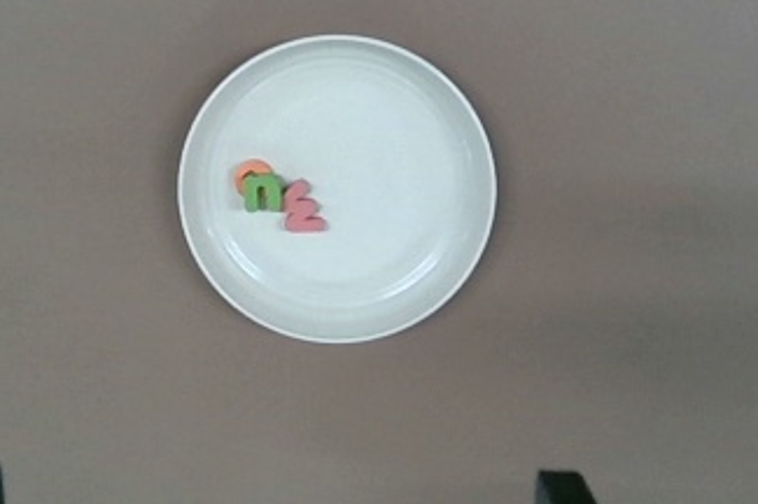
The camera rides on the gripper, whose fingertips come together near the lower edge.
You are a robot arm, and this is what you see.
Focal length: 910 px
Say whether I should move up or down, in my camera's view, to point at the plate located at (348, 113).
A: up
B: down
Answer: A
From this vantage point, how far off is the plate located at (348, 113)?
A: 39.2 cm
B: 84.1 cm
C: 123.1 cm
D: 57.4 cm
Answer: D
Sideways adjustment for the plate located at (348, 113)?
A: left by 2.2 cm
B: right by 2.2 cm
Answer: B
